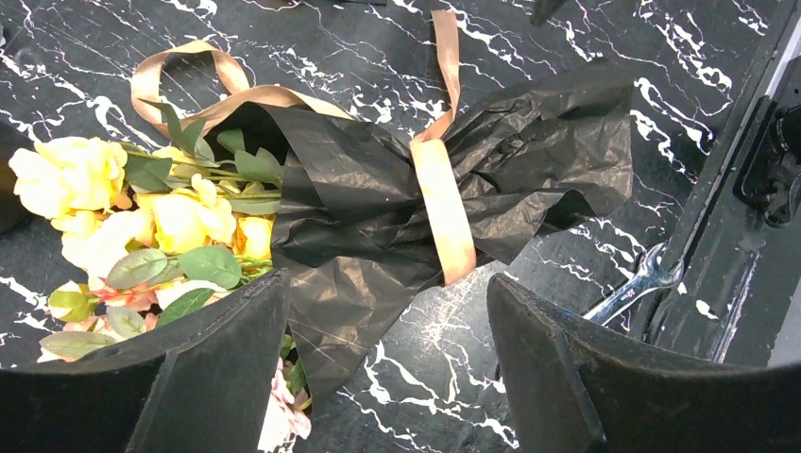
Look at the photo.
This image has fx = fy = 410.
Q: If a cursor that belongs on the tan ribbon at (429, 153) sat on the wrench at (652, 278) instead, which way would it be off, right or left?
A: Right.
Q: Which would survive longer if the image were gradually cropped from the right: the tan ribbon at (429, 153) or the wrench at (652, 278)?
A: The tan ribbon.
